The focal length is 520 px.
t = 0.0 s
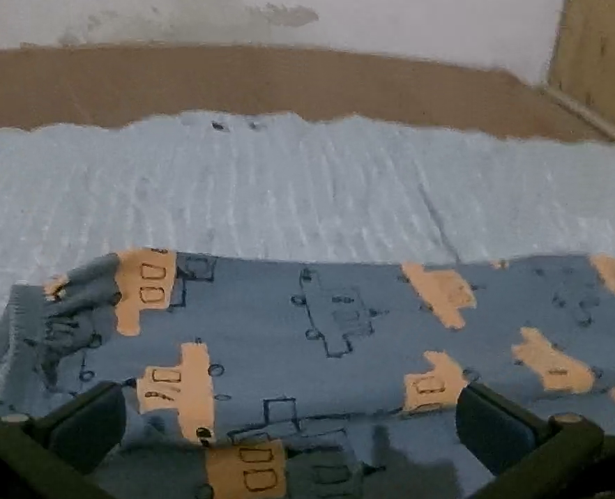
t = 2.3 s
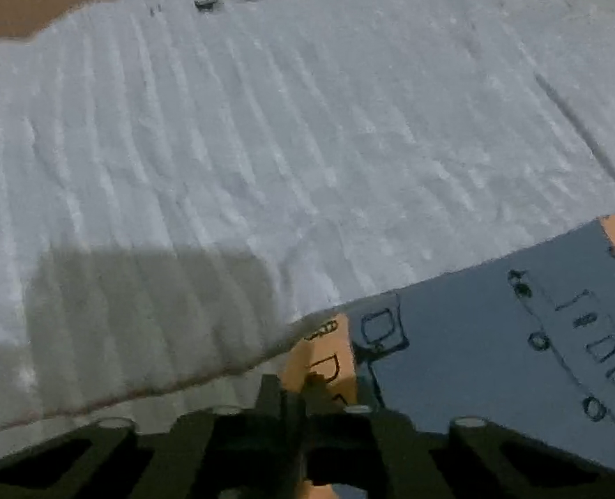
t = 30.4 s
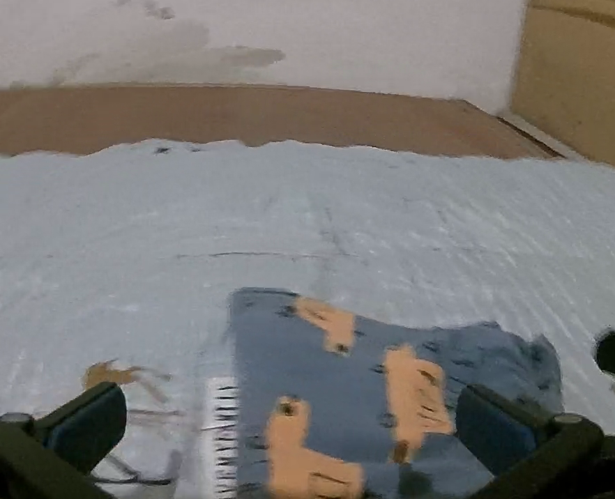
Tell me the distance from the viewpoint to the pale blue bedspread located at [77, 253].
~45.0 centimetres.
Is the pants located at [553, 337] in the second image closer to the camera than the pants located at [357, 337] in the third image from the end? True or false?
True.
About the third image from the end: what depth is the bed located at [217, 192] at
~46.8 centimetres.
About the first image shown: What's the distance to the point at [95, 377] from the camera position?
~26.8 centimetres.
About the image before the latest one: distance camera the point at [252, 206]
~23.9 centimetres.
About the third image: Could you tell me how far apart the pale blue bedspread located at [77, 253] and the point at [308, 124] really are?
~73.7 centimetres.
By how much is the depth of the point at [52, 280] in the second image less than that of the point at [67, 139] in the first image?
35.6 centimetres.
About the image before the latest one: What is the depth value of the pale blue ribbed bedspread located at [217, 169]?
~25.1 centimetres.
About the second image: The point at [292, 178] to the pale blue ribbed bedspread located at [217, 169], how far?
~3.8 centimetres.
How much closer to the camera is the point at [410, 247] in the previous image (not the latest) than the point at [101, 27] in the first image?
98.8 centimetres.
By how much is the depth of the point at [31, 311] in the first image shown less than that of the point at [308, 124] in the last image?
83.8 centimetres.
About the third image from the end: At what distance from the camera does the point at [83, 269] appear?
~29.8 centimetres.
